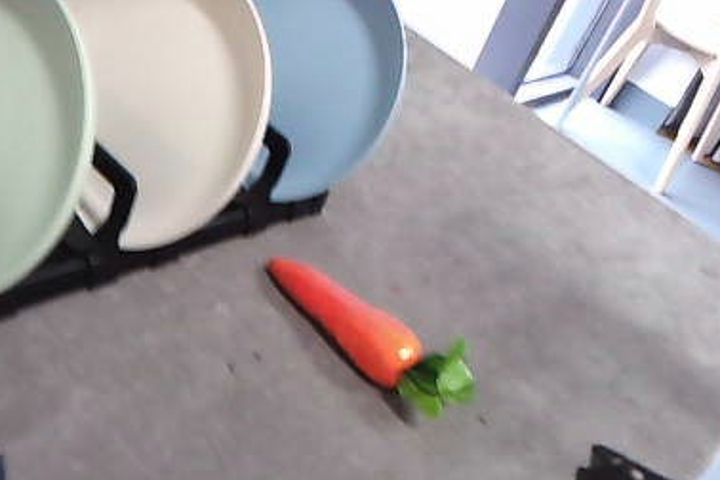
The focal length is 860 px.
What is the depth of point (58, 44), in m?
0.481
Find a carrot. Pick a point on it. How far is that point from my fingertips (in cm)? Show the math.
Where the fingertips would meet: pixel (295, 478), depth ≈ 13.3 cm
Carrot: pixel (381, 345), depth ≈ 58.1 cm
Ahead = object depth - fingertip depth = 58.1 - 13.3 = 44.8 cm
Right of the fingertips ≈ 5.8 cm
Down from the fingertips ≈ 0.1 cm
Straight-line distance = sqrt(ahead^2 + right^2 + down^2) = sqrt(44.8^2 + 5.8^2 + 0.1^2) = 45.2 cm
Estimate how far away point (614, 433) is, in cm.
64.6
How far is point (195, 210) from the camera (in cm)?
56.5
